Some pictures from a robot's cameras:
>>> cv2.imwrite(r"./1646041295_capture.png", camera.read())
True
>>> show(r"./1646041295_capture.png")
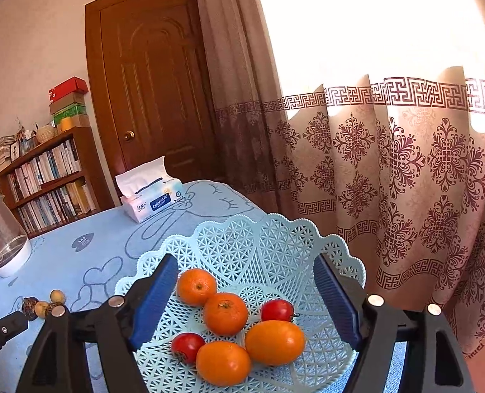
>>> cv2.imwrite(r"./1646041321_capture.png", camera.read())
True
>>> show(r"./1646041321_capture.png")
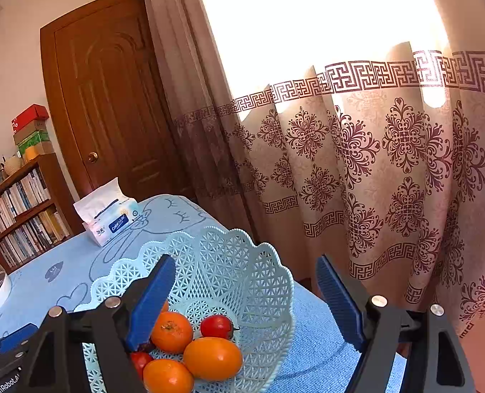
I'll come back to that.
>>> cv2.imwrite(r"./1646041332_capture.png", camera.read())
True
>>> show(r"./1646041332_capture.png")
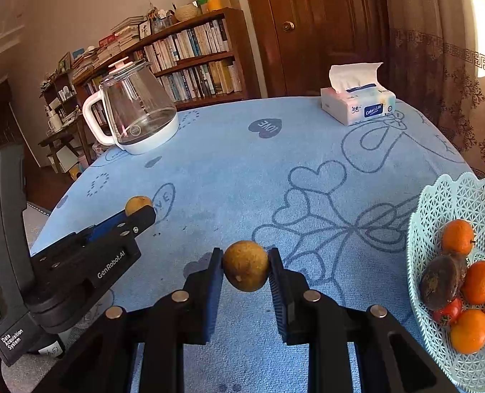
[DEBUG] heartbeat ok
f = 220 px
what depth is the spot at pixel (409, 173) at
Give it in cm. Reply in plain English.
The spot at pixel (409, 173) sits about 23.0 centimetres away.
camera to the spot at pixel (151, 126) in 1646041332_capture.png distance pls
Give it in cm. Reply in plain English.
40.4 centimetres, roughly.
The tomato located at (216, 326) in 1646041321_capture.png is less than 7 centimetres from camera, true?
Nope
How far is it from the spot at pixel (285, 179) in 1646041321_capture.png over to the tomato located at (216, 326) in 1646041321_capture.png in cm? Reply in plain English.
About 68.2 centimetres, straight-line.
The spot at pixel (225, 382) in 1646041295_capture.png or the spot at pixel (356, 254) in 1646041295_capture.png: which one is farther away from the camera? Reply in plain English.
My answer is the spot at pixel (356, 254) in 1646041295_capture.png.
